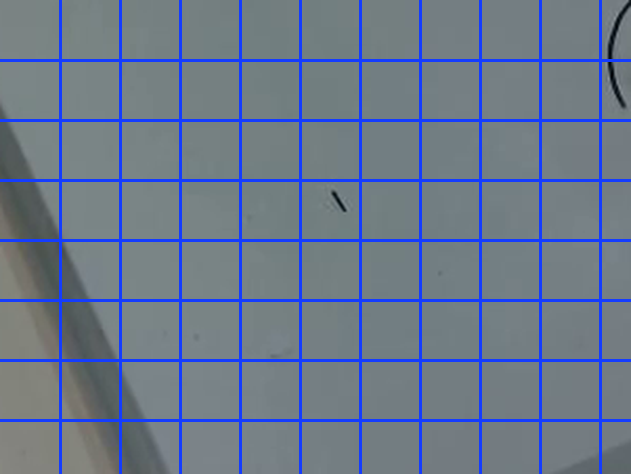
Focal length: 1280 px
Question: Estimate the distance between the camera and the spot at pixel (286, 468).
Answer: 42.6 cm.

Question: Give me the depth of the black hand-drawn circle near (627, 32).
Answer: 56.9 cm.

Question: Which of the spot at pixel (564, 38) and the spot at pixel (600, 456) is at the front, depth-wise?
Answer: The spot at pixel (600, 456).

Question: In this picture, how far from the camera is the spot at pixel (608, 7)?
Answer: 58.0 cm.

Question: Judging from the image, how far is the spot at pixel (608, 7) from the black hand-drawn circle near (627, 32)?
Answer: 1.8 cm.

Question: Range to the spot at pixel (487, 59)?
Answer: 55.7 cm.

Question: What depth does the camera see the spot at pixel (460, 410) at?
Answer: 44.3 cm.

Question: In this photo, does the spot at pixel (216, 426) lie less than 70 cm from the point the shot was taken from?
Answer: Yep.

